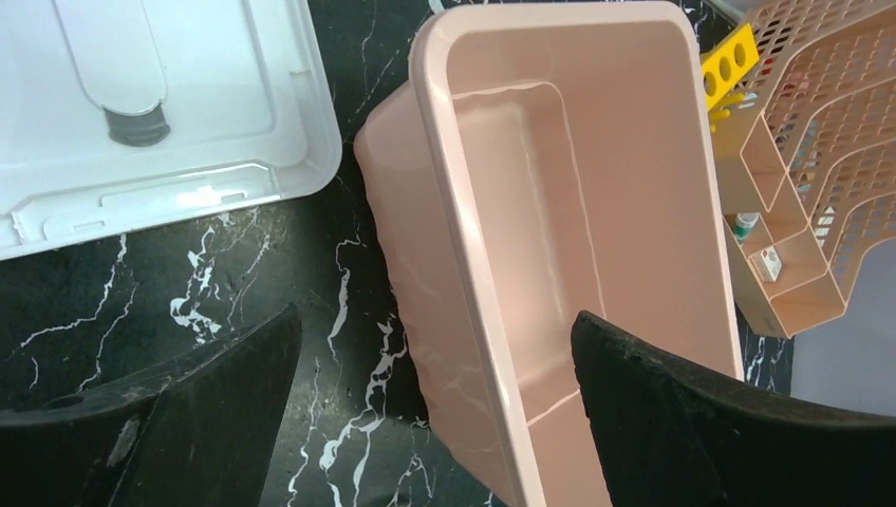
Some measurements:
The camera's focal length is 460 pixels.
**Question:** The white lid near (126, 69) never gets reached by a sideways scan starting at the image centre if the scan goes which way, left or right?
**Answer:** right

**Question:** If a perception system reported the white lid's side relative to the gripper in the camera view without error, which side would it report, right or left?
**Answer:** left

